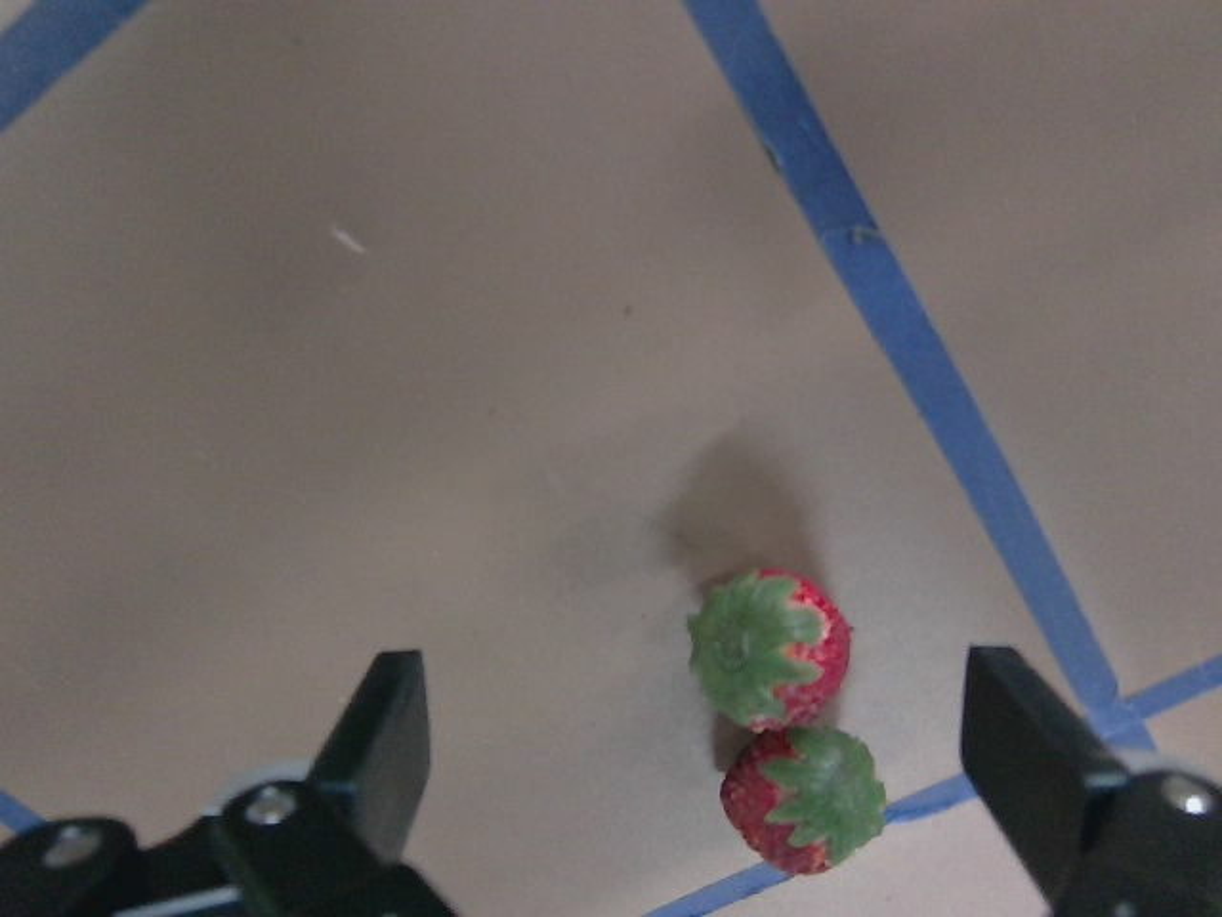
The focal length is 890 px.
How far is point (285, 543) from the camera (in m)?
0.184
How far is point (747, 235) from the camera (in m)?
0.156
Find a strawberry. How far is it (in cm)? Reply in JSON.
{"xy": [770, 639], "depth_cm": 16.8}
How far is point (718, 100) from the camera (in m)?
0.146
